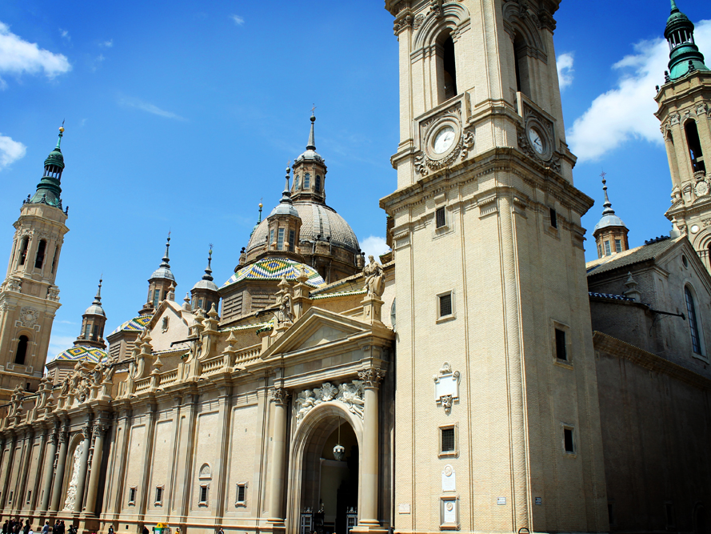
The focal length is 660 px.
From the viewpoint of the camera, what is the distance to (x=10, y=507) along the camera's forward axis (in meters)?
48.7

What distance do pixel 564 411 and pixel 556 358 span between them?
167 cm

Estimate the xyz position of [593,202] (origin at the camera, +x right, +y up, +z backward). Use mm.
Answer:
(9210, 2513, -25952)

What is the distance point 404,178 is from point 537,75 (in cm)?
694

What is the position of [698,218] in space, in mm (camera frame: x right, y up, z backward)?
(24247, 3393, -47492)

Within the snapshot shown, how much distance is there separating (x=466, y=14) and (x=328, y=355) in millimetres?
14344

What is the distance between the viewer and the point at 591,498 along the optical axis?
2046cm

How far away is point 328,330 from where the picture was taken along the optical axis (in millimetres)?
25653

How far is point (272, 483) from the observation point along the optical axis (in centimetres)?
2599

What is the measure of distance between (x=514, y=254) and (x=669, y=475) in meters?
11.9

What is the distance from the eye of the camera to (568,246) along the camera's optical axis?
944 inches

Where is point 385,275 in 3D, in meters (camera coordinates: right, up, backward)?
(1.29, -0.35, -29.11)

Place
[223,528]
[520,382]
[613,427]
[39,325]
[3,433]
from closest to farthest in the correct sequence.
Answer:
1. [520,382]
2. [613,427]
3. [223,528]
4. [3,433]
5. [39,325]

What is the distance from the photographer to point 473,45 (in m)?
25.1

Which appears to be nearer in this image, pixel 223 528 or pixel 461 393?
pixel 461 393

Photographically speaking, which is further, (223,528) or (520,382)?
(223,528)

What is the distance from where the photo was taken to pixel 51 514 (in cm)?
4117

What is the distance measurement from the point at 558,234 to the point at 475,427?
309 inches

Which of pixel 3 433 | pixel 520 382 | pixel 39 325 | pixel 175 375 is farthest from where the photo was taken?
pixel 39 325

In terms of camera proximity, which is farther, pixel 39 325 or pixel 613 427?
pixel 39 325

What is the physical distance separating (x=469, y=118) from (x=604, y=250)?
4324 centimetres

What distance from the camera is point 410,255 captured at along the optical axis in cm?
2431

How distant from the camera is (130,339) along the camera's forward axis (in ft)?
201
